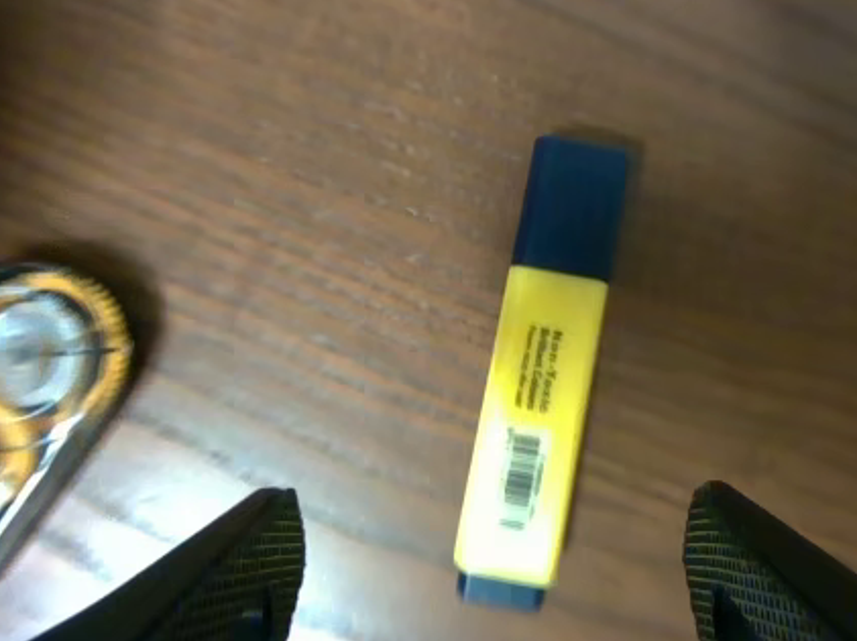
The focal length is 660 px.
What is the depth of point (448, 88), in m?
0.179
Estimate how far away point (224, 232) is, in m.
0.176
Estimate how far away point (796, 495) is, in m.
0.176
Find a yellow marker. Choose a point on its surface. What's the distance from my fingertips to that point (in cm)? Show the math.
Where the fingertips would meet: pixel (487, 534), depth ≈ 9.5 cm
Yellow marker: pixel (556, 294), depth ≈ 16.0 cm
Forward = object depth − fingertip depth = 16.0 − 9.5 = 6.5 cm
Right of the fingertips ≈ 1.7 cm
Down from the fingertips ≈ -3.4 cm
Straight-line distance = √(forward² + right² + down²) = √(6.5² + 1.7² + (-3.4)²) = 7.5 cm
